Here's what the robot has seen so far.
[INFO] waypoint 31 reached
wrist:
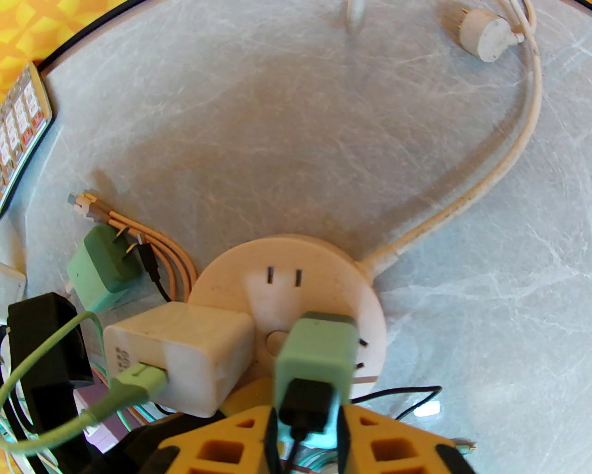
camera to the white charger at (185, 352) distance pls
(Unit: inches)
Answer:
Along the camera's viewing axis, the white charger at (185, 352) is 4 in out.
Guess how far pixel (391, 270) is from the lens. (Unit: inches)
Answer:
Seen from the camera, pixel (391, 270) lies at a depth of 6 in.
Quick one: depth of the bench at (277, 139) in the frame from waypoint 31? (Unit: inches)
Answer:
The camera sees the bench at (277, 139) in the frame from waypoint 31 at a depth of 6 in.
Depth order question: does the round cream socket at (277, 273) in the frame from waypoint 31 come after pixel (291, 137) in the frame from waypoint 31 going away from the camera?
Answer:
No
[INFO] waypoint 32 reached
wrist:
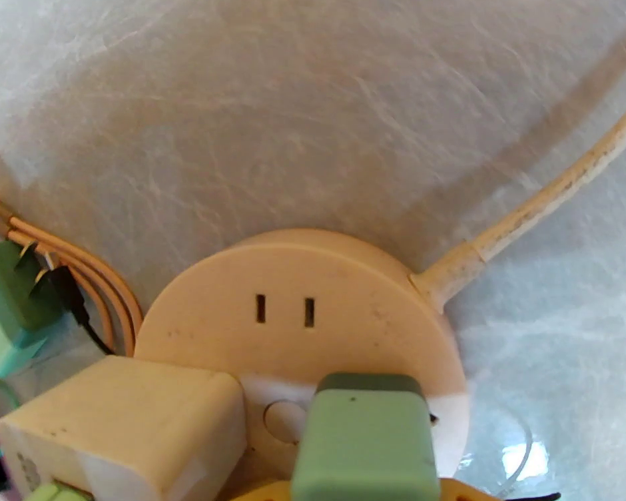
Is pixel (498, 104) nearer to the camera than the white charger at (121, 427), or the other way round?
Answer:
Comparing the white charger at (121, 427) and pixel (498, 104), the smaller distance from the camera belongs to the white charger at (121, 427).
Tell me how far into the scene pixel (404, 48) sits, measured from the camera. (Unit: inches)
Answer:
The depth of pixel (404, 48) is 5 in.
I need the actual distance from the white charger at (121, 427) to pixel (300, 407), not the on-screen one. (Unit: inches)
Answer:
The straight-line distance between the white charger at (121, 427) and pixel (300, 407) is 2 in.
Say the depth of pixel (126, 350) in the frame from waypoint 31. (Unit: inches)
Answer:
Along the camera's viewing axis, pixel (126, 350) in the frame from waypoint 31 is 4 in out.
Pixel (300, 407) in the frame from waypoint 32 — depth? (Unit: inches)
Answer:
Measured from the camera, pixel (300, 407) in the frame from waypoint 32 is 4 in away.
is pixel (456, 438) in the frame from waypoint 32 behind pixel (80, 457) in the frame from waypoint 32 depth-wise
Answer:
Yes
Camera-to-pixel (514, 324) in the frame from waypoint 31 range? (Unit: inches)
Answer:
From the lens, pixel (514, 324) in the frame from waypoint 31 is about 6 in away.
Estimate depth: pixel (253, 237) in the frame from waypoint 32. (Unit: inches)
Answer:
Looking through the camera, pixel (253, 237) in the frame from waypoint 32 is about 5 in away.
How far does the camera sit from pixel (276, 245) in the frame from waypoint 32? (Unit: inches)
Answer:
The depth of pixel (276, 245) in the frame from waypoint 32 is 4 in.
